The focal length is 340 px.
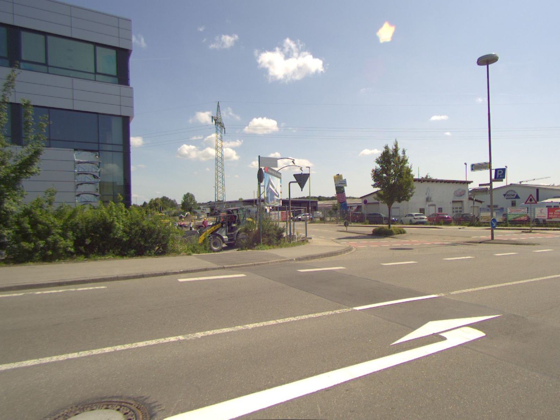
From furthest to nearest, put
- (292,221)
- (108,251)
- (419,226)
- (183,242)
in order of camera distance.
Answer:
(419,226)
(292,221)
(183,242)
(108,251)

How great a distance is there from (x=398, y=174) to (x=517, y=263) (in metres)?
17.5

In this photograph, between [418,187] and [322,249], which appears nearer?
[322,249]

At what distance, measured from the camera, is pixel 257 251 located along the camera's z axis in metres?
11.9

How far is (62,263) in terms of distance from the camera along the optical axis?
8460mm

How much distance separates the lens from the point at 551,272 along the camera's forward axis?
838 centimetres

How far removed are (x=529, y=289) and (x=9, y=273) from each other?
1033 centimetres

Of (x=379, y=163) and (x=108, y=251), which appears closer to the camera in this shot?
(x=108, y=251)

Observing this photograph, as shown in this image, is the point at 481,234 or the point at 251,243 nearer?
the point at 251,243

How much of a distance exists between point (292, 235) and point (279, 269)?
393 inches

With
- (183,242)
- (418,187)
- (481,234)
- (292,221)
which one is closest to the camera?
(183,242)

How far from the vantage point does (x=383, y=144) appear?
90.9 ft

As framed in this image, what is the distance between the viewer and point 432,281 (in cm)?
706

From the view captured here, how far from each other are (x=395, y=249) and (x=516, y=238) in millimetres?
9106

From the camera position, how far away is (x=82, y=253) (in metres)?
9.72

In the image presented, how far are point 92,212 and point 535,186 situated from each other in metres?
69.5

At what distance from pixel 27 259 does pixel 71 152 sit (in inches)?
600

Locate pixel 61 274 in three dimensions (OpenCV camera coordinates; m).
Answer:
(-4.46, 1.26, 7.19)

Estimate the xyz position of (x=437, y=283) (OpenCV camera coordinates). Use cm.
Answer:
(326, 146, 700)

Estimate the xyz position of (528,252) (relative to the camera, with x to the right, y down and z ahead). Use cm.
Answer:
(925, 153, 1254)

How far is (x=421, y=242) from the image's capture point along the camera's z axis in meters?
18.2

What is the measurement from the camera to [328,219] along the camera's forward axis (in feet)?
157

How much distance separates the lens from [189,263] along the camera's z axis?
8.87 metres
